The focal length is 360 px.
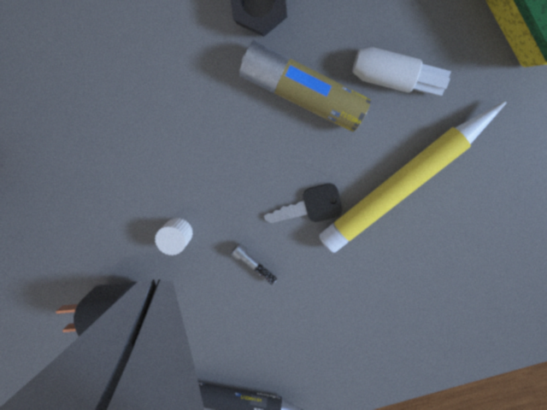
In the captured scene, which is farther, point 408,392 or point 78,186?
point 408,392

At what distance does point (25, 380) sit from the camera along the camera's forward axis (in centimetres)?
26.0

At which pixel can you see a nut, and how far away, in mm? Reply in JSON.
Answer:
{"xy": [259, 23], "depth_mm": 170}

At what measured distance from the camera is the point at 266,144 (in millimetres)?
200

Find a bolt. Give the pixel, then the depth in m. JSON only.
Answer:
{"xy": [252, 263], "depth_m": 0.214}

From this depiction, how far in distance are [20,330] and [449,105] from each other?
12.00 inches

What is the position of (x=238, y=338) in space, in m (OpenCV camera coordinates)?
(-0.024, 0.089, 0.238)

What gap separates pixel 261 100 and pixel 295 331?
14.6 centimetres

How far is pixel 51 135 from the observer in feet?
0.676

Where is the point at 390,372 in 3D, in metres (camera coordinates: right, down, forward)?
(0.078, 0.112, 0.239)

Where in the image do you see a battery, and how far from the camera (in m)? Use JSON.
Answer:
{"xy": [303, 86], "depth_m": 0.173}

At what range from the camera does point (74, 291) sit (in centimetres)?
23.5

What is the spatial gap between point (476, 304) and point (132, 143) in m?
0.226

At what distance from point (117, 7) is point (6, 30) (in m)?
0.063

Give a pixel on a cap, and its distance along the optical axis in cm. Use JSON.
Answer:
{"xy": [173, 237], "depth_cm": 20.3}

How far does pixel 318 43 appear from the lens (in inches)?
7.24

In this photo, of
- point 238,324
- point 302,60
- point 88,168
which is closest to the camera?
point 302,60

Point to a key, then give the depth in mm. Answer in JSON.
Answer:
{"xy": [311, 205], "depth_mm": 206}

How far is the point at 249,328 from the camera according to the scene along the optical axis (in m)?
0.236

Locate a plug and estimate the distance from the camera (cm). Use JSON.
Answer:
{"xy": [94, 305], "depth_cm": 20.1}

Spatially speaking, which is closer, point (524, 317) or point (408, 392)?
point (524, 317)

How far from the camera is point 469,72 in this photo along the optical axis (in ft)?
0.602

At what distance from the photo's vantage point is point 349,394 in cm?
24.6
